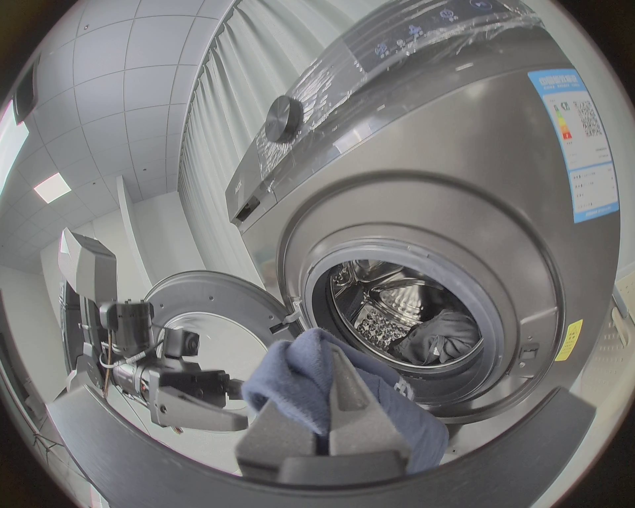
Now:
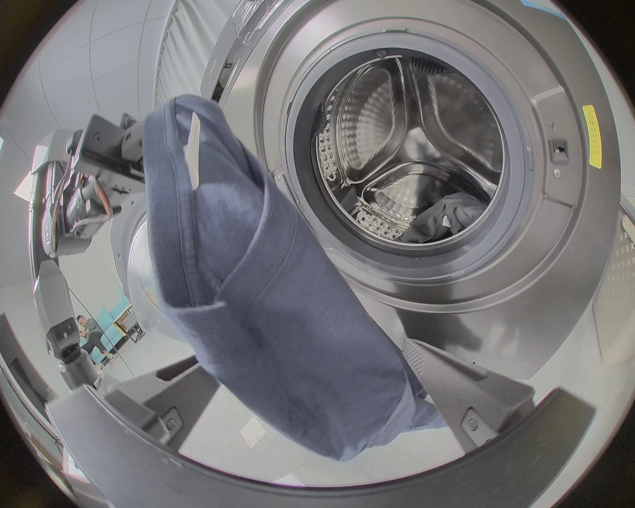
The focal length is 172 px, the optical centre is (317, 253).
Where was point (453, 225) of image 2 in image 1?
[441, 356]
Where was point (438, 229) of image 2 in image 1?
[430, 356]
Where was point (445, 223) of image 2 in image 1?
[436, 353]
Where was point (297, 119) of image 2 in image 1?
[318, 280]
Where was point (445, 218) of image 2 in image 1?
[436, 349]
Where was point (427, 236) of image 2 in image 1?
[420, 361]
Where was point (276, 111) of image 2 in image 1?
[299, 260]
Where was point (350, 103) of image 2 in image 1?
hidden
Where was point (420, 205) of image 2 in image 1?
[421, 306]
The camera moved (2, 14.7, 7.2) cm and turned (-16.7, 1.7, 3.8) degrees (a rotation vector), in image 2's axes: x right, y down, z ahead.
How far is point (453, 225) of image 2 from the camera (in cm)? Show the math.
Match in image 1: (441, 356)
Lens distortion: too large to triangulate
Depth by eye ~ 23.6 cm
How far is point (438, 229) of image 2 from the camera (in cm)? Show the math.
Match in image 1: (430, 356)
Lens distortion: too large to triangulate
Depth by eye ~ 25.8 cm
